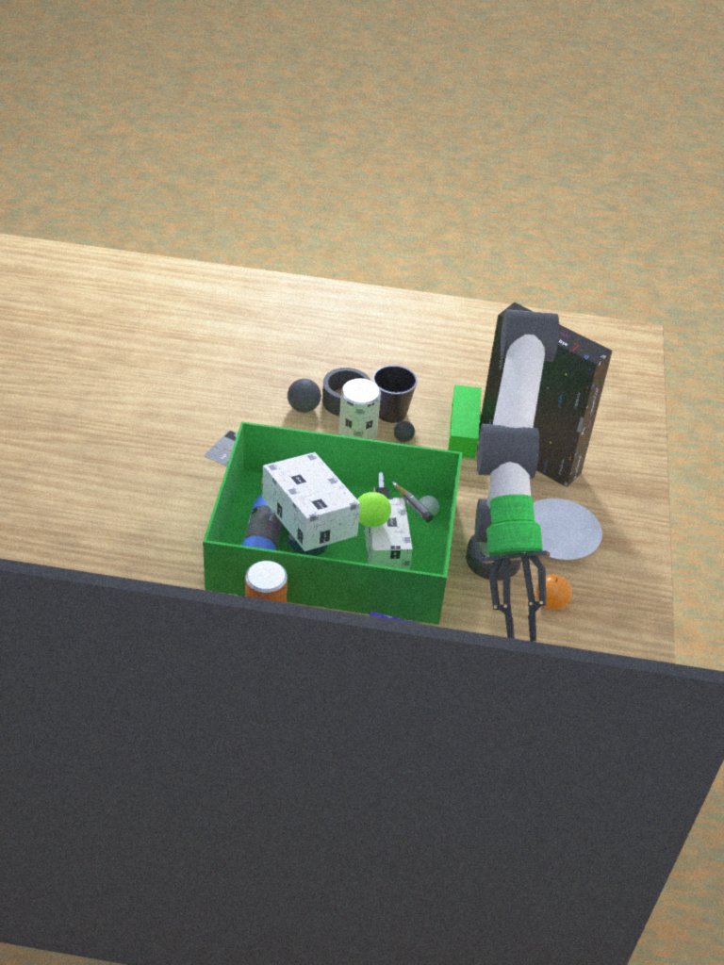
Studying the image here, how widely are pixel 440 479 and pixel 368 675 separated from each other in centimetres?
65.0

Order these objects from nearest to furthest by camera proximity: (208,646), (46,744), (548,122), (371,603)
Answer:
(208,646) → (46,744) → (371,603) → (548,122)

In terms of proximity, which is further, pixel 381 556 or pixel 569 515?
pixel 569 515

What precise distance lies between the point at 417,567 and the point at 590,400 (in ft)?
1.396

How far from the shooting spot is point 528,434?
179.7cm

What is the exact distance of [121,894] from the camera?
224.8cm

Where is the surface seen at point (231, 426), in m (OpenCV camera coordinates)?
(-0.252, -0.108, 2.412)

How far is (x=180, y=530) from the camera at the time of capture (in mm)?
2210

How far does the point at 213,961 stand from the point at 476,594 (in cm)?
89.9

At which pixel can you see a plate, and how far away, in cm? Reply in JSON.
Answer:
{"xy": [567, 529], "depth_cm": 226.3}

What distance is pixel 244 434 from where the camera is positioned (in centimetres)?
226.1

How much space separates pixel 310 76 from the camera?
16.827 ft

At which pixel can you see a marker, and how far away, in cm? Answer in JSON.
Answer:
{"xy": [415, 503], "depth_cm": 216.1}

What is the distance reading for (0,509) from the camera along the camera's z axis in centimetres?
222.0

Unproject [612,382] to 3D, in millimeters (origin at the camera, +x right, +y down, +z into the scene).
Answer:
(516, -207, 2578)

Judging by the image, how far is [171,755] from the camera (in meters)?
1.903

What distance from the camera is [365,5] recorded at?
5649mm

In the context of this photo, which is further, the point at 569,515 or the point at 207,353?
the point at 207,353

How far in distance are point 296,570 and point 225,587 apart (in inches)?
5.42
